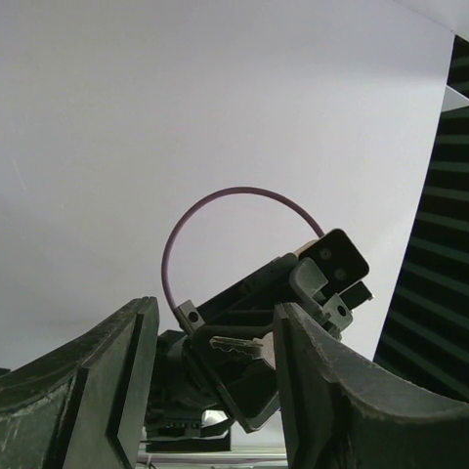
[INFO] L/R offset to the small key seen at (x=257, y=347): Right: 0.7 in
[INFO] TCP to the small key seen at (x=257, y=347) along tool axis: 0.4 in
